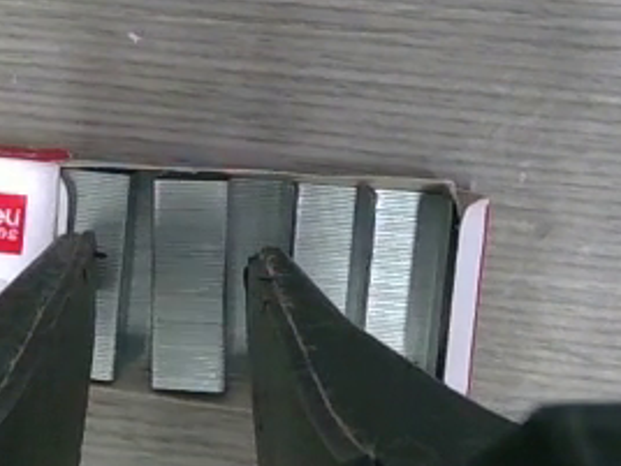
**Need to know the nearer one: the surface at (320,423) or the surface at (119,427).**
The surface at (320,423) is closest.

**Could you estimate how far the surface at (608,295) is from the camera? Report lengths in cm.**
It's roughly 16.2 cm from the lens.

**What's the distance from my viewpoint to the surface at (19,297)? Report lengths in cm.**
I'd estimate 11.3 cm.

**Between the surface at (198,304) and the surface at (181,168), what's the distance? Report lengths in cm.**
Straight line: 2.4 cm.

